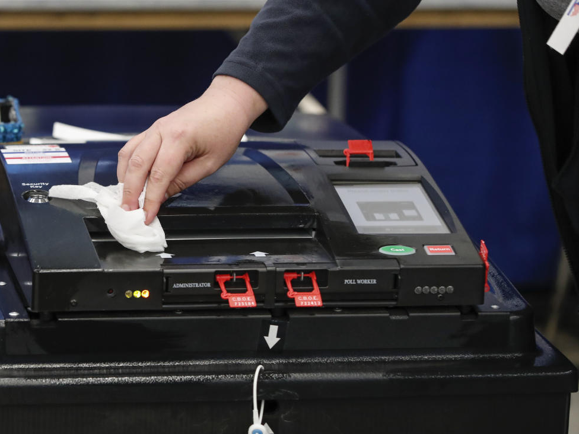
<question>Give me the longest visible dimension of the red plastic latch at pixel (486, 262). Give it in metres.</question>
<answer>0.043 m end to end.</answer>
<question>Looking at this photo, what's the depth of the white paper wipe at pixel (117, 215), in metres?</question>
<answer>Approximately 1.337 m.</answer>
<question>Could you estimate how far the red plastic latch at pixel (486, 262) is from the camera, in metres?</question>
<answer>Looks like 1.403 m.</answer>
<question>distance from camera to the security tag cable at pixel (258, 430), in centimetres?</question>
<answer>Close to 131.6 cm.</answer>
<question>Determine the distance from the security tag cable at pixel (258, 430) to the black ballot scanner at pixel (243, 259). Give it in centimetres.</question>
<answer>About 14.2 cm, straight-line.</answer>
